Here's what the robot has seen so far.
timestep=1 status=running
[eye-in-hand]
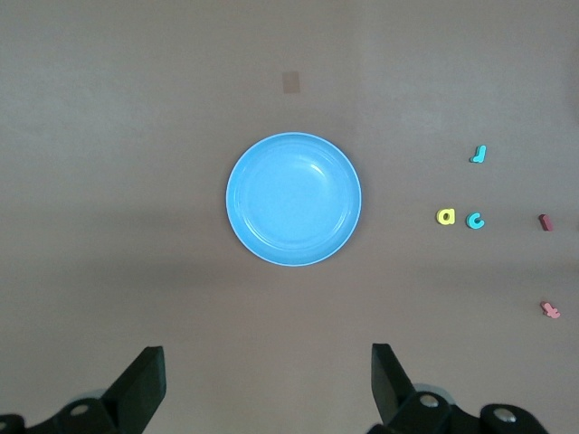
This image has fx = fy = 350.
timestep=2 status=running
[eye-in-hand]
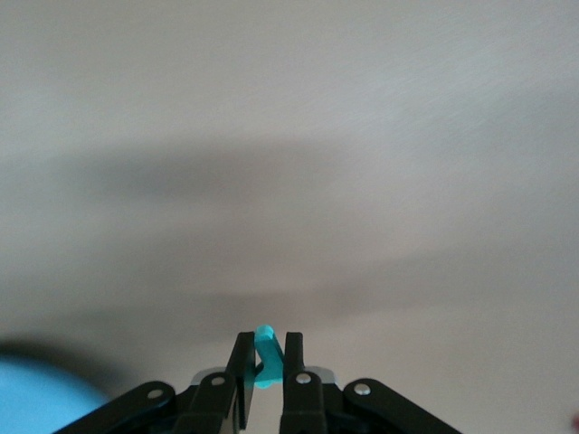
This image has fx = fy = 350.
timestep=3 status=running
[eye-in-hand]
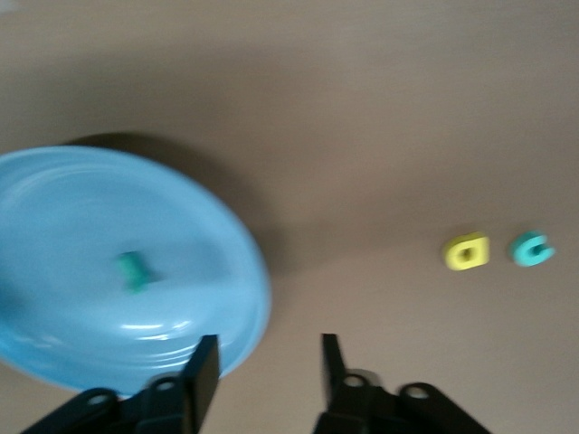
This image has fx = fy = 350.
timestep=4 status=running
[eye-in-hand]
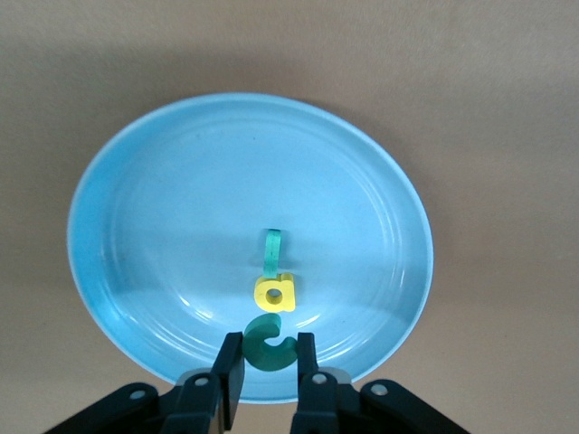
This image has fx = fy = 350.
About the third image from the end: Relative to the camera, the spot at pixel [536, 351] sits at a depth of 231 millimetres.
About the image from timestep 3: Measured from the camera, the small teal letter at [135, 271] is 235 millimetres away.
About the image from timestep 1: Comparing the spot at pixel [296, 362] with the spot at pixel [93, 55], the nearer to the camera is the spot at pixel [93, 55].
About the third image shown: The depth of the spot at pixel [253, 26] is 178 millimetres.
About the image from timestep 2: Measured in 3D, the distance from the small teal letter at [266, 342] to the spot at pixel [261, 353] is 6 millimetres.
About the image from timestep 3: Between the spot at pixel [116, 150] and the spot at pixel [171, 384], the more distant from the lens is the spot at pixel [116, 150].
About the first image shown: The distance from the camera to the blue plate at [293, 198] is 535 millimetres.
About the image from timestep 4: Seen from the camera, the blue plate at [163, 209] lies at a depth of 201 millimetres.
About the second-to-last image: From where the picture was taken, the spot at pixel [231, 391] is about 310 millimetres away.
